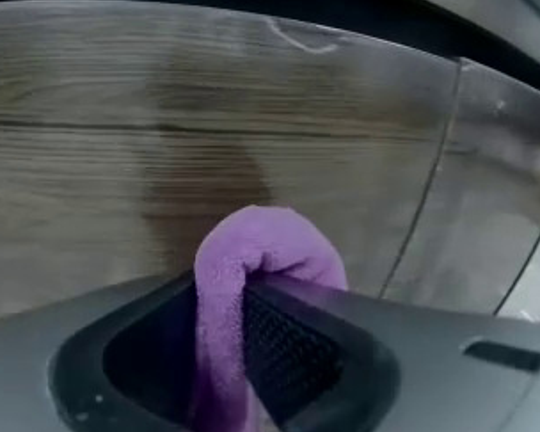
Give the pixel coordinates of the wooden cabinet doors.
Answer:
[167,130]

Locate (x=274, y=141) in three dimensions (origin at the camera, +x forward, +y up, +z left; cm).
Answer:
(13.9, 3.9, -0.3)

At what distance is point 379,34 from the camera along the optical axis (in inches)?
5.04

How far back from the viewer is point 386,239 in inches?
8.47

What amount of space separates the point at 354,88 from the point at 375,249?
128mm

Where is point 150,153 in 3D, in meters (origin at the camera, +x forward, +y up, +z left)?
(0.120, 0.029, 0.058)

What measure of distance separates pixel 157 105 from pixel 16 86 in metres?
0.071

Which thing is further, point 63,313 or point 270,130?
point 270,130

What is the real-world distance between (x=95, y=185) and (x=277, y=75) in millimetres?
110

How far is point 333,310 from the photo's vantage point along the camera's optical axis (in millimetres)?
78

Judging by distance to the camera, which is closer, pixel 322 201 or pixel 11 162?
pixel 11 162

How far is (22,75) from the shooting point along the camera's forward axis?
77 mm

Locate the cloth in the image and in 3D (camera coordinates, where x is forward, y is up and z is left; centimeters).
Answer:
(222, 301), at (9.9, -3.1, 1.6)

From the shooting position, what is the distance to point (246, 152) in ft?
0.448

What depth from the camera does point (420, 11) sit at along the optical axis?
0.419ft

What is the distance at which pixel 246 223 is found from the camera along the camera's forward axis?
102mm

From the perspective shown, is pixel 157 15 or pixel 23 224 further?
pixel 23 224

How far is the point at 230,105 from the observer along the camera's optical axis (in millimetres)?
121

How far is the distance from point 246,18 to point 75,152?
10.7 centimetres
